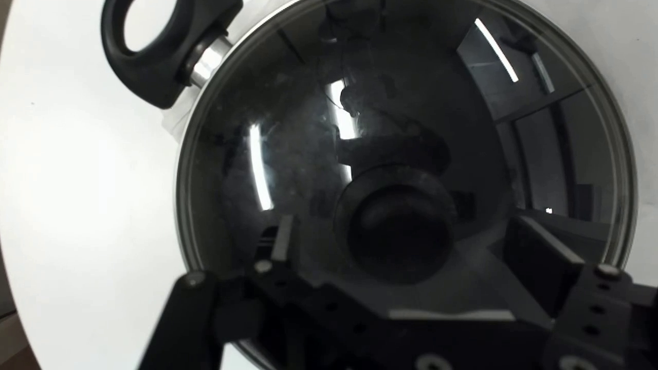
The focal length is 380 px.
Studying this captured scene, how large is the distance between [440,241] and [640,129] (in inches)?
9.65

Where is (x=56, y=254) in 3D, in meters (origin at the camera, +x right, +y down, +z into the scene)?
(-0.258, 0.064, 0.355)

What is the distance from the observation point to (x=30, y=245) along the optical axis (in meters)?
0.355

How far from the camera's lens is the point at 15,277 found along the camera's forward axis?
0.363 meters

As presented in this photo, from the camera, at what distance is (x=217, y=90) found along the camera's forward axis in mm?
212

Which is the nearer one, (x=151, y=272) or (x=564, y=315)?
(x=564, y=315)

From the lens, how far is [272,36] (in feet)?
0.692

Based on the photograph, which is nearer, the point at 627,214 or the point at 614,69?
the point at 627,214

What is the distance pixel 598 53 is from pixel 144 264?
0.419 m

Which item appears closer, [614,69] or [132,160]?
[614,69]

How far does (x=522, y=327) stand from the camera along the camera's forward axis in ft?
0.312

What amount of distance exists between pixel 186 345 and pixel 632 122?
1.136 ft

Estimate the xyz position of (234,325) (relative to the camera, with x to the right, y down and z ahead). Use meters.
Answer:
(-0.029, 0.042, 0.113)

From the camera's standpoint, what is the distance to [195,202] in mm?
225

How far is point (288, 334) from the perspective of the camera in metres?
0.101

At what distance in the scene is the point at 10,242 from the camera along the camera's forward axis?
357 mm

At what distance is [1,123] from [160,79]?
0.763 ft
